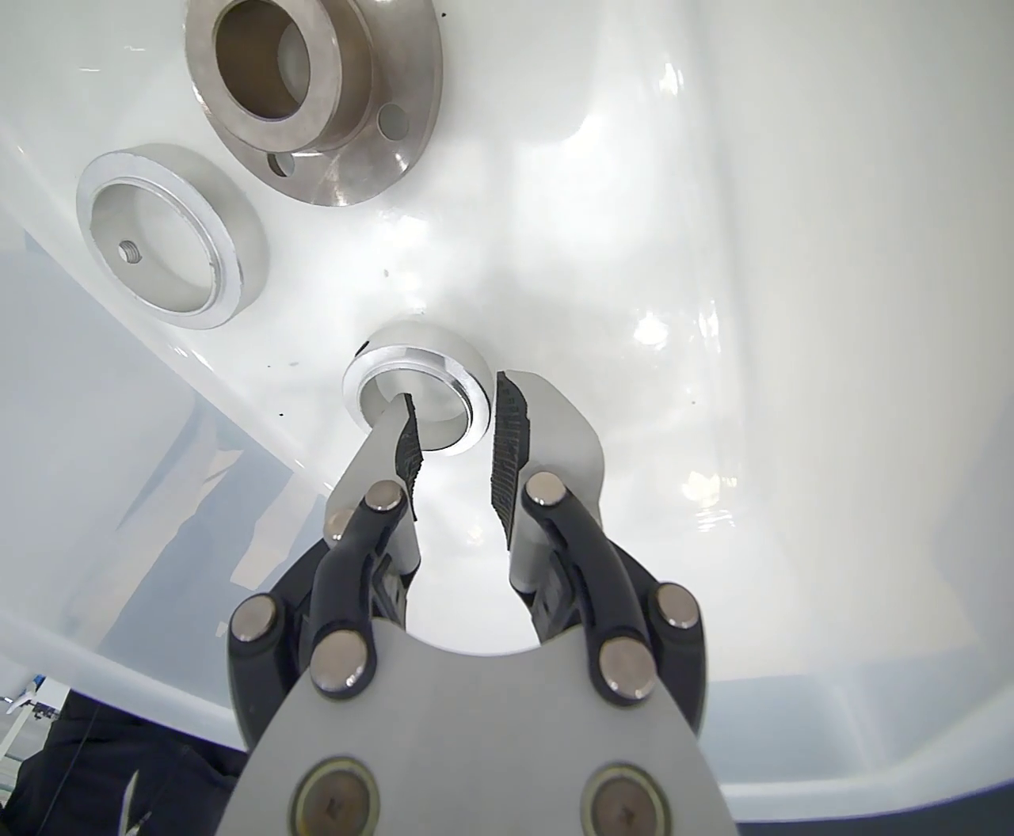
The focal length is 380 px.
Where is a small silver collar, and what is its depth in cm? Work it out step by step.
Position in the image: (414, 366)
Edge pixels: (352, 360), (491, 406)
Size in pixels = √((491 − 352)² + (406 − 360)²) = 146 px
Physical size ≈ 4.4 cm
Distance from the camera = focal length × physical size / size in pixels = 380 × 4.4 / 146 = 11.5 cm
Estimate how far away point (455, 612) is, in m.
0.268
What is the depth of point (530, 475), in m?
0.094
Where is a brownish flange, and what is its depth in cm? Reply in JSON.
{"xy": [316, 103], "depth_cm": 6.5}
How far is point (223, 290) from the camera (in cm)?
11.0
